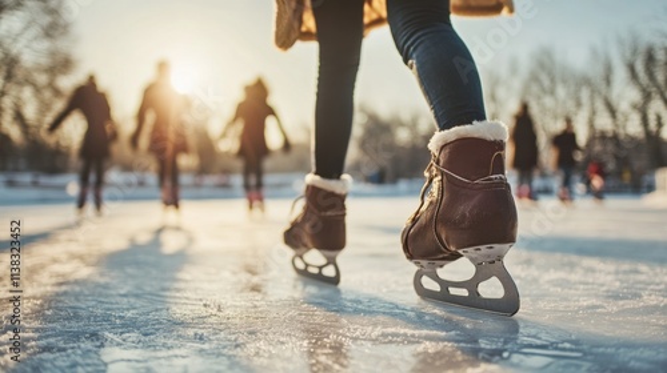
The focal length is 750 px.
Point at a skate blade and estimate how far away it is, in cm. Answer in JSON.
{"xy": [471, 285], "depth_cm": 118.3}
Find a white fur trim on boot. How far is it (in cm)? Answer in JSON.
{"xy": [468, 132], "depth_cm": 116.2}
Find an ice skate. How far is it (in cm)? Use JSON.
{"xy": [464, 217], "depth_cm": 114.0}
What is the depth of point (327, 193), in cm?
149.3
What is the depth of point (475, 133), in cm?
115.9
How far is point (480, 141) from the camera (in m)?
1.157
